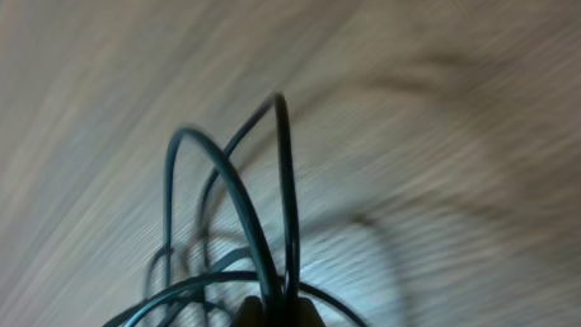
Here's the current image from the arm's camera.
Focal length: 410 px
Going straight from the surface at 51,76 to the surface at 362,206 covers 26.7 cm.
The vector from the surface at 9,78 to the surface at 441,43 has a length of 36.6 cm.
Of the surface at 488,299 and the surface at 51,76, the one nearer the lens is the surface at 488,299.
